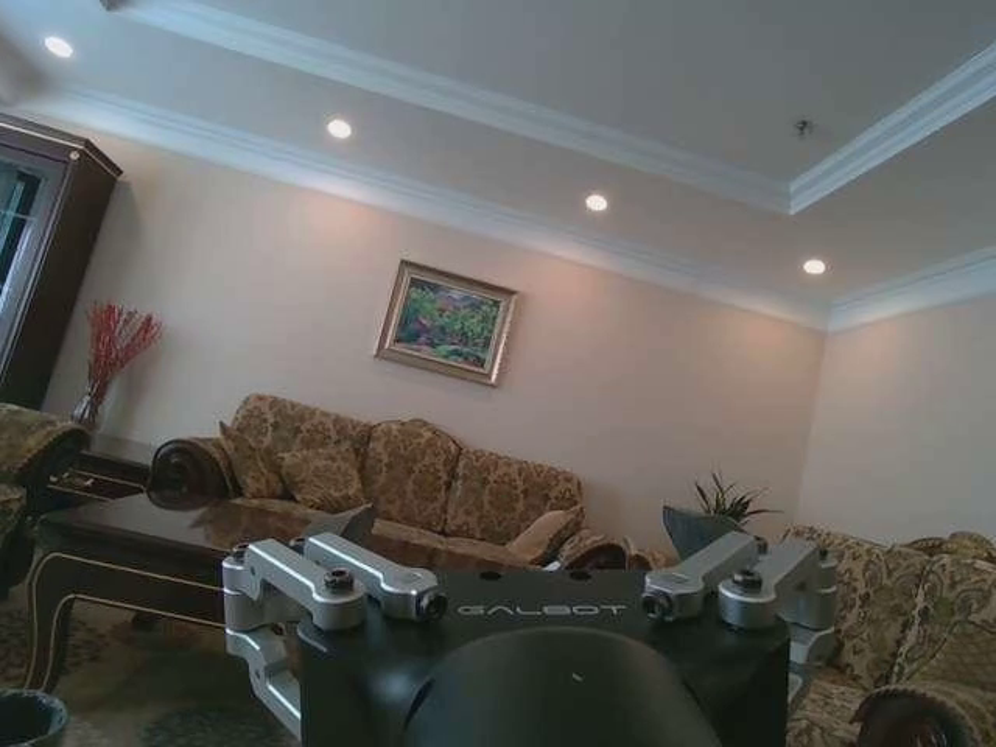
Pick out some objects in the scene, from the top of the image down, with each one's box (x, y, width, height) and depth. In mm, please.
1. recessed ceiling light: [44, 36, 29, 23]; 3300 mm
2. dark wooden cabinet: [0, 115, 121, 293]; 3283 mm
3. recessed ceiling light: [327, 117, 25, 23]; 3451 mm
4. recessed ceiling light: [585, 193, 23, 19]; 3612 mm
5. framed painting: [377, 260, 140, 126]; 3912 mm
6. red dried flower: [87, 302, 75, 98]; 3508 mm
7. glass vase: [70, 386, 34, 47]; 3390 mm
8. brown floral sofa: [151, 394, 475, 174]; 3489 mm
9. patterned throw pillow: [219, 422, 66, 76]; 2971 mm
10. dark wooden side table: [48, 434, 106, 73]; 2789 mm
11. patterned throw pillow: [279, 442, 85, 72]; 3196 mm
12. dark wooden side table: [25, 493, 286, 198]; 1625 mm
13. patterned throw pillow: [506, 506, 76, 59]; 3100 mm
14. brown floral sofa: [787, 526, 209, 221]; 1986 mm
15. patterned throw pillow: [892, 556, 104, 137]; 1446 mm

